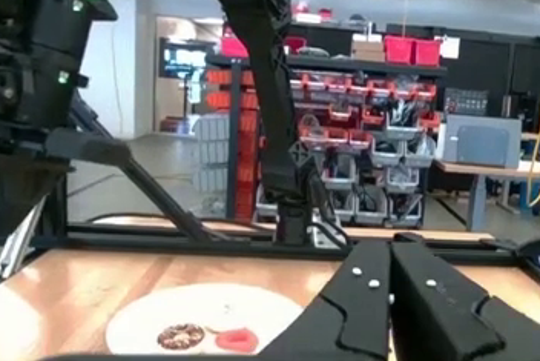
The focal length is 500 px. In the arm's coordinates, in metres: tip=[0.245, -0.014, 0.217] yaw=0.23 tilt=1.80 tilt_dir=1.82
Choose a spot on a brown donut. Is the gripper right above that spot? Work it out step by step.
Brown donut: pixel (178, 338)
Spot straight below the gripper: below the picture
Offset right in the picture ~ -0.155 m
Offset up in the picture ~ 0.357 m
Picture right, in the arm's axes = (cos(yaw), sin(yaw)) = (cos(0.23), sin(0.23)) = (0.974, 0.228)
Picture up, in the arm's axes = (-sin(yaw), cos(yaw)) = (-0.228, 0.974)
Move = offset right * picture right + offset up * picture up = -0.155 * (0.974, 0.228) + 0.357 * (-0.228, 0.974) = (-0.232, 0.312) m
Target = tip + move = (0.245, -0.014) + (-0.232, 0.312) = (0.013, 0.298) m
Distance to move = sqrt((-0.232)**2 + 0.312**2) = 0.389 m
Lined up (within 0.02 m)? 0.389 >= 0.02, so no
